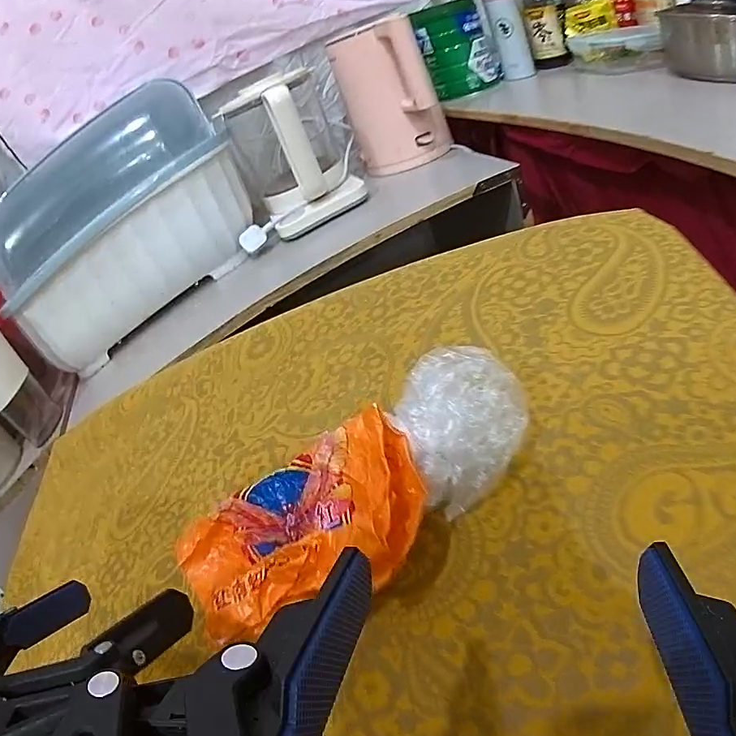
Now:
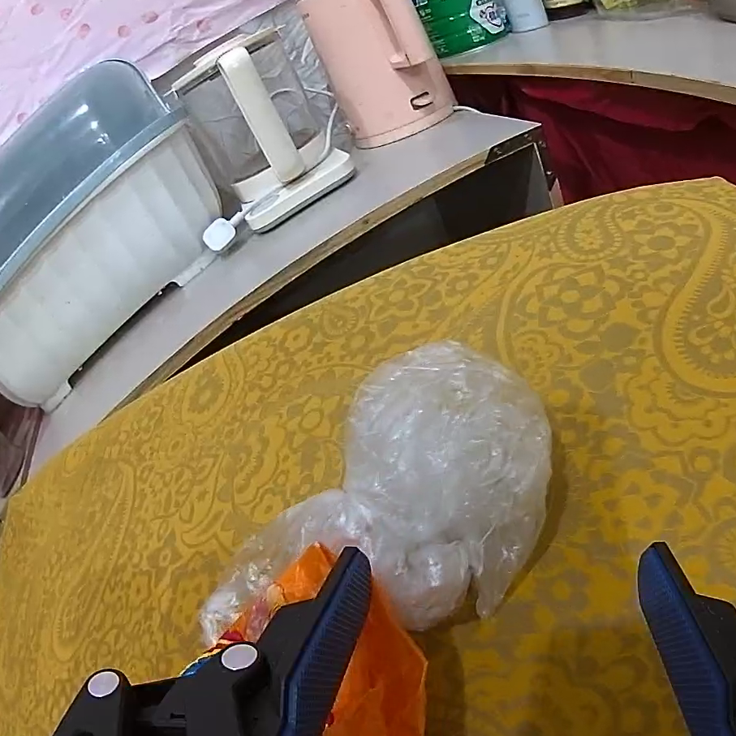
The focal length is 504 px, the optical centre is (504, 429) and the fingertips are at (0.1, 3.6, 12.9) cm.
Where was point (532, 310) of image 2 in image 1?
[494, 292]
